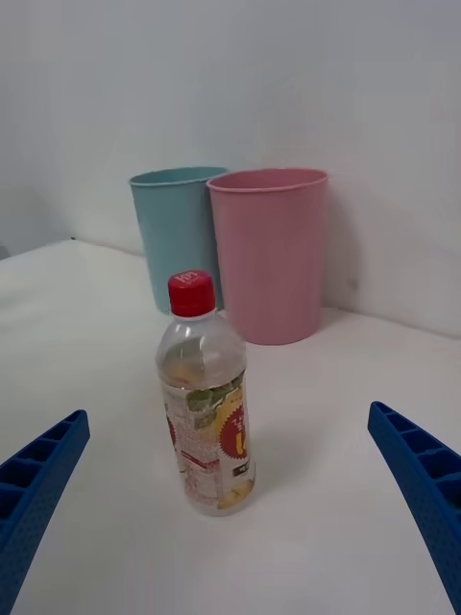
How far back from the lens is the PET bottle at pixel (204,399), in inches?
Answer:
about 10.4 inches
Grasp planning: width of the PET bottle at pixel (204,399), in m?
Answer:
about 0.061 meters
